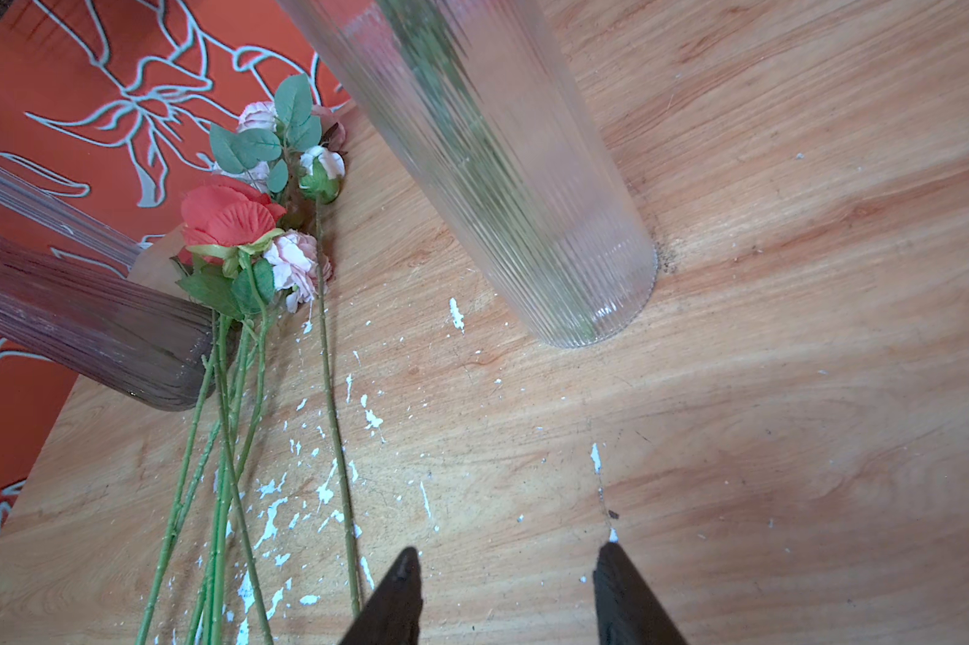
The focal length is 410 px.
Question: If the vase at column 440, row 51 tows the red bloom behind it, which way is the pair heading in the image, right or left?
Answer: right

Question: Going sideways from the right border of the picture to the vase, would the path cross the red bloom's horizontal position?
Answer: no

